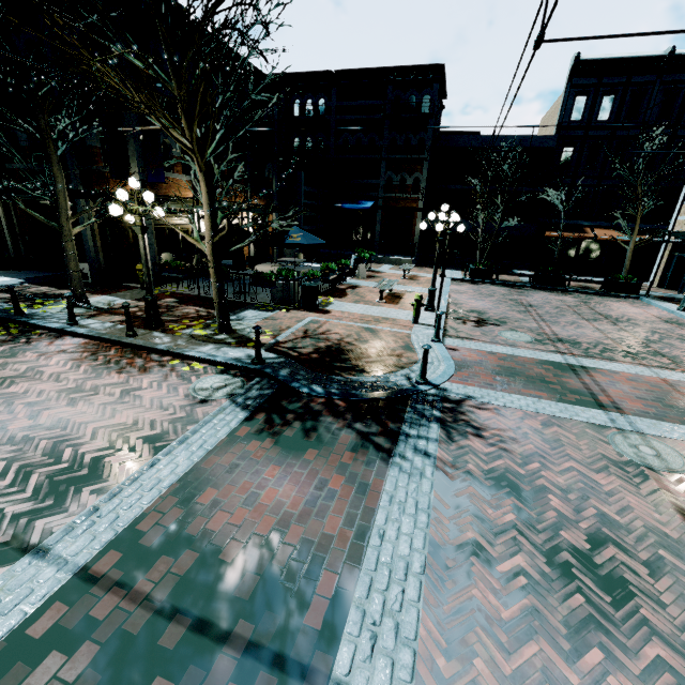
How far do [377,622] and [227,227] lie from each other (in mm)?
7211

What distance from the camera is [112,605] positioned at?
2.98 meters

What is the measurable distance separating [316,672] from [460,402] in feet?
16.3

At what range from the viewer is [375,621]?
2.98 meters

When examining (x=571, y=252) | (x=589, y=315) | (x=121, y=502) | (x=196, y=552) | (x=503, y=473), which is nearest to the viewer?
(x=196, y=552)

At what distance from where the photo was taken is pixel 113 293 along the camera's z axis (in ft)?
40.9

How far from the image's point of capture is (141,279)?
518 inches

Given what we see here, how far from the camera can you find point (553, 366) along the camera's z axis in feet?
28.5

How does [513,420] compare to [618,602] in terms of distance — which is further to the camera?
[513,420]

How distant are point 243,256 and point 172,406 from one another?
27.7 ft

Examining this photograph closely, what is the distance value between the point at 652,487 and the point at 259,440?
5614 mm

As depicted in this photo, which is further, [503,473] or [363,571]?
[503,473]

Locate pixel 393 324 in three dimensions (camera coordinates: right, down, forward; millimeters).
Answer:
(1618, -562, 10898)

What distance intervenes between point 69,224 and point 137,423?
26.8 ft

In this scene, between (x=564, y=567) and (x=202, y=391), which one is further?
(x=202, y=391)

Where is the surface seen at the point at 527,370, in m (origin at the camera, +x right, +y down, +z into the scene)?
(4.49, 0.69, 8.32)

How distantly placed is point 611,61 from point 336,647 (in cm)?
3244

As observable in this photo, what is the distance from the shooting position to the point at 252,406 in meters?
6.12

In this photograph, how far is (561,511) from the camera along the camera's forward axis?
427cm

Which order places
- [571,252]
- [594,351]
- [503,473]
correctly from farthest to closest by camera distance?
[571,252]
[594,351]
[503,473]

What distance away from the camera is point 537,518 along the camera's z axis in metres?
4.14

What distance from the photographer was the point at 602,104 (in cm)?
2288

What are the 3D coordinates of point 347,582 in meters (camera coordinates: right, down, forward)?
(0.05, 2.30, 3.28)
